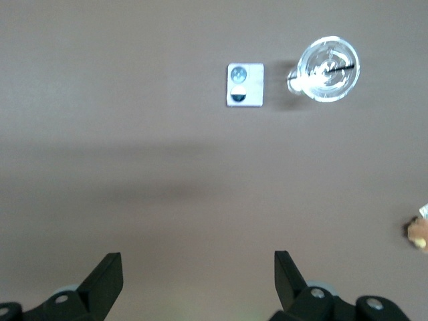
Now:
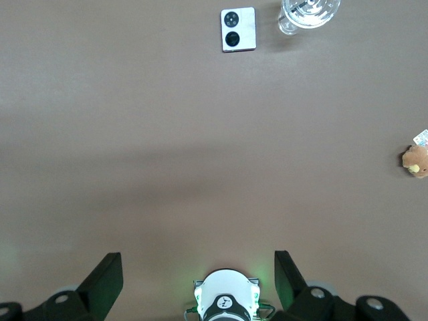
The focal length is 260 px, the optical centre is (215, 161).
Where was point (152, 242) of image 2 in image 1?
[133, 299]
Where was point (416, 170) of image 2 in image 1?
[423, 245]
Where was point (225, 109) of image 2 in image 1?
[225, 165]
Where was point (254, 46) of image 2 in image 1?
[260, 103]
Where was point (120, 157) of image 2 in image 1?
[106, 206]
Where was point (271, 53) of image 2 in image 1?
[278, 111]
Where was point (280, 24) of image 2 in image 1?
[289, 83]
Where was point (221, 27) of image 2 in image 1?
[226, 81]
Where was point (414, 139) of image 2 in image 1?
[421, 210]
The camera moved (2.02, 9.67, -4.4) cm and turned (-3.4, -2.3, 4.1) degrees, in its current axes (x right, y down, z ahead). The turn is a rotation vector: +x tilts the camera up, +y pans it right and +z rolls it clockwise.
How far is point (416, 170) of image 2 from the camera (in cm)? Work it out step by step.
Match in image 1: (423, 245)
Lens distortion: small
With the camera's turn undone = (423, 245) rotated by (3.4, 2.3, -4.1) degrees = (442, 215)
Shift in y = 215 - 170 = 45 px
Pixels from centre = 215 - 161 = 54 px
Depth = (focal length × move down - pixels from centre × move ahead) / shift = (260 × 9.67 - 54 × (-4.4)) / 45 = (2514.2 - (-237.6)) / 45 = 2751.8 / 45 = 61.2 cm
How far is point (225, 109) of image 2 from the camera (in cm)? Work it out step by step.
Match in image 1: (225, 165)
Lens distortion: small
With the camera's turn undone = (225, 165) rotated by (3.4, 2.3, -4.1) degrees = (235, 148)
Shift in y = 148 - 109 = 39 px
Pixels from centre = 148 - 161 = -13 px
Depth = (focal length × move down - pixels from centre × move ahead) / shift = (260 × 9.67 - (-13) × (-4.4)) / 39 = (2514.2 - 57.2) / 39 = 2457 / 39 = 63.0 cm
